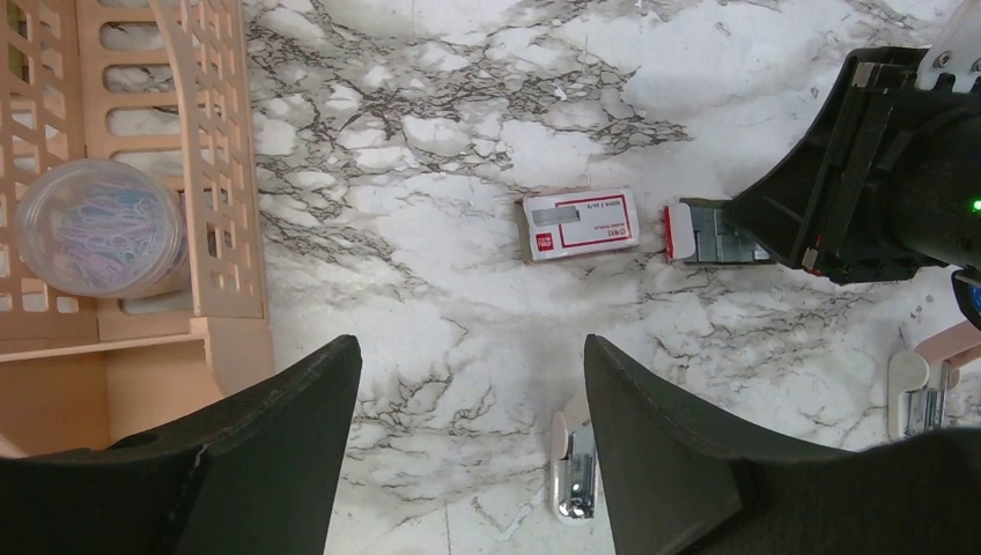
> would 29 cm of forward travel leave the gripper short of the box @ column 574, row 224
(A) Yes
(B) No
B
> Should the TCP slide left or right to align with the box @ column 574, row 224?
(A) right
(B) left
A
